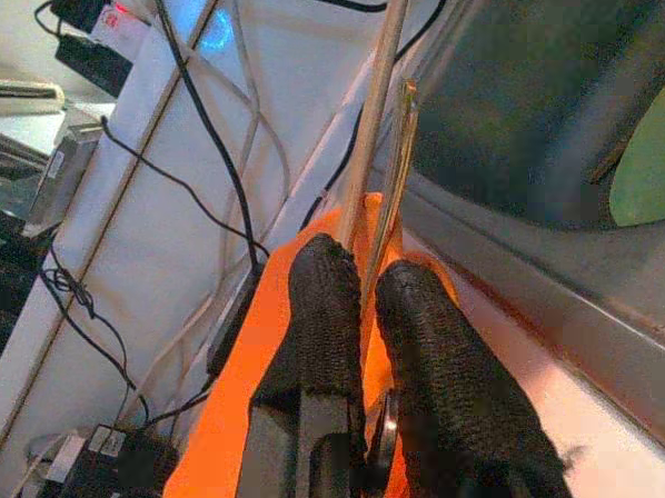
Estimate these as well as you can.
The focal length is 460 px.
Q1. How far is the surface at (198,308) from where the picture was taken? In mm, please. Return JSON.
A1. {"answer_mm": 535}

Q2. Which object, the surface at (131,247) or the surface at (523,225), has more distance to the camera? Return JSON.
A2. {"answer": "surface at (131,247)"}

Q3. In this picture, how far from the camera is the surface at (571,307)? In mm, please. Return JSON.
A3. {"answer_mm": 145}

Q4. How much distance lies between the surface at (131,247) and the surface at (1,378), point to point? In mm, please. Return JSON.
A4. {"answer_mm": 222}

